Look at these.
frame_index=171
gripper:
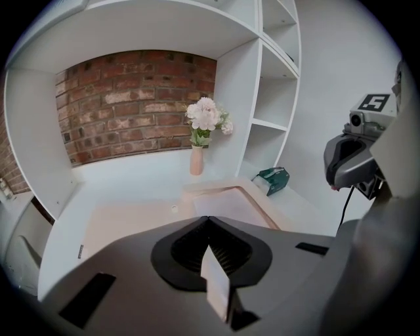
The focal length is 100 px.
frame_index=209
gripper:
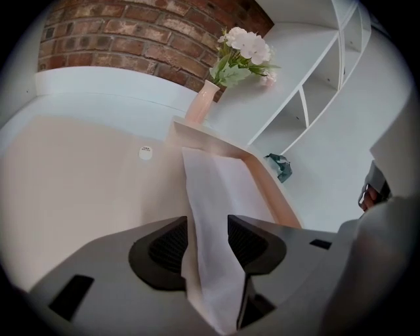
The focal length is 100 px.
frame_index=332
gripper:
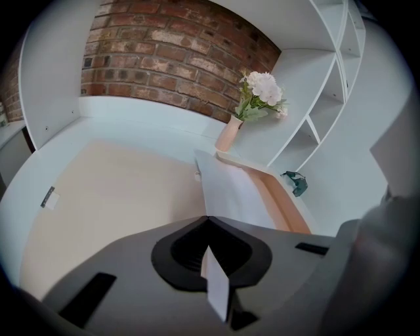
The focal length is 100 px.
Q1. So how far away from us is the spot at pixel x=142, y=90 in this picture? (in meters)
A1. The spot at pixel x=142, y=90 sits 0.287 m from the camera.

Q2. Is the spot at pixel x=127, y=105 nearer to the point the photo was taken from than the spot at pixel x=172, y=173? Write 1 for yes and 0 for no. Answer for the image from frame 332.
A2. 0

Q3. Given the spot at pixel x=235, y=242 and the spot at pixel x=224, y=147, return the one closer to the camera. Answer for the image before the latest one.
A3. Of the spot at pixel x=224, y=147 and the spot at pixel x=235, y=242, the one nearer the lens is the spot at pixel x=235, y=242.

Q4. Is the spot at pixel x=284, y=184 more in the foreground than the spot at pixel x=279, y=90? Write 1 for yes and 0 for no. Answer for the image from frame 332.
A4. 0

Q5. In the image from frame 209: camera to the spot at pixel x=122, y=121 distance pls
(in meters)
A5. The range from the camera to the spot at pixel x=122, y=121 is 0.150 m.

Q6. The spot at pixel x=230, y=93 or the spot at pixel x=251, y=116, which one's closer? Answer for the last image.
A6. The nearer to the camera, of the spot at pixel x=251, y=116 and the spot at pixel x=230, y=93, is the spot at pixel x=251, y=116.

